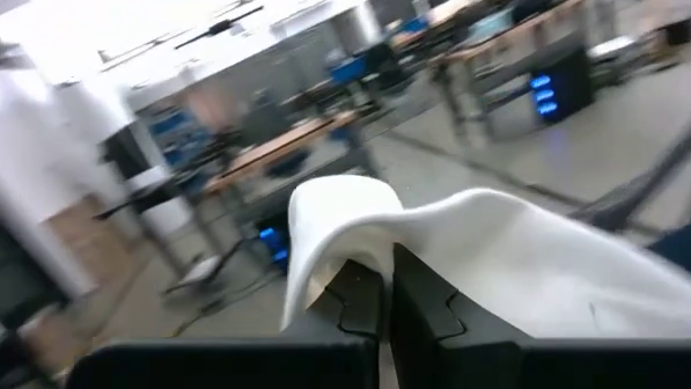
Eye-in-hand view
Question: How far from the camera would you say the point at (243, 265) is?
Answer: Somewhere near 140.3 in.

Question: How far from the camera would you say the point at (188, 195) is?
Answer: Somewhere near 132.7 in.

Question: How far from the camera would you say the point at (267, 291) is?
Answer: Somewhere near 115.4 in.

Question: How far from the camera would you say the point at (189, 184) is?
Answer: Somewhere near 133.7 in.

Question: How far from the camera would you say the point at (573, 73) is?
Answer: Somewhere near 126.3 in.

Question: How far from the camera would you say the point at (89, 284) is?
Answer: Somewhere near 173.7 in.

